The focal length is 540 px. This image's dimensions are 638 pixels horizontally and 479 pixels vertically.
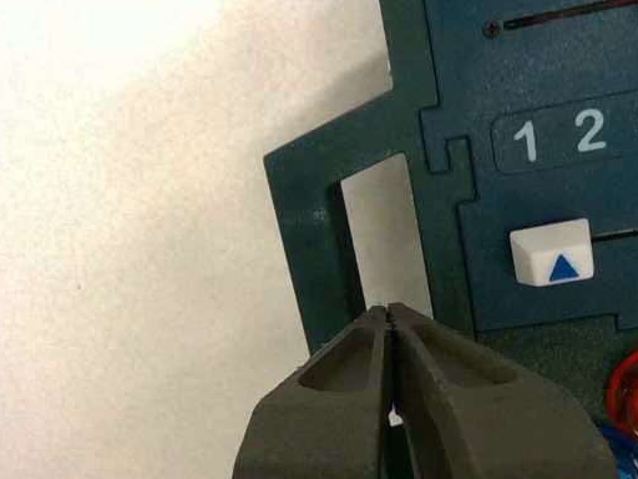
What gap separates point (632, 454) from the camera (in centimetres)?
14.0

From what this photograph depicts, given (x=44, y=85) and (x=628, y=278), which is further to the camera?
(x=44, y=85)

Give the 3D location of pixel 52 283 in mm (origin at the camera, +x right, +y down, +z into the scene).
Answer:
(-125, 21, 263)

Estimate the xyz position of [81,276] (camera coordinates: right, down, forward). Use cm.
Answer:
(-11.0, 1.7, 25.9)

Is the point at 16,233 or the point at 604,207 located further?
the point at 16,233

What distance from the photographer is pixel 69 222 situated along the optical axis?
252mm

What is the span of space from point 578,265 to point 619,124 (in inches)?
1.34

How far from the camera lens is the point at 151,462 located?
0.935 feet

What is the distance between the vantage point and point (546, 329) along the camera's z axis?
0.441ft

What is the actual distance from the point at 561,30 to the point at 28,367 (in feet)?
0.917

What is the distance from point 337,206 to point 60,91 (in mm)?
156

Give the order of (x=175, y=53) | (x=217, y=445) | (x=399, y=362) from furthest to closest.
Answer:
(x=217, y=445) → (x=175, y=53) → (x=399, y=362)

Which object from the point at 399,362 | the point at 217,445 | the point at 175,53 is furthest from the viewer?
the point at 217,445

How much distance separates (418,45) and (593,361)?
91mm

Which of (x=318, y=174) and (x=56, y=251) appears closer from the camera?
(x=318, y=174)

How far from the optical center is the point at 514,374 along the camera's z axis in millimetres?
90

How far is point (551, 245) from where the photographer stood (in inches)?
4.85

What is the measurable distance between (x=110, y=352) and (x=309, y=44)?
6.82 inches

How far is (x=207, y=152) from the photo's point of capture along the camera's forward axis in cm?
23.3

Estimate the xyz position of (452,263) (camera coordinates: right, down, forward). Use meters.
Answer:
(0.034, 0.006, 0.135)

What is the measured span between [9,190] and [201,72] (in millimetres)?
107

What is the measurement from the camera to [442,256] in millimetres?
135

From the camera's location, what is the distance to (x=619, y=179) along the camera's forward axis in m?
0.123
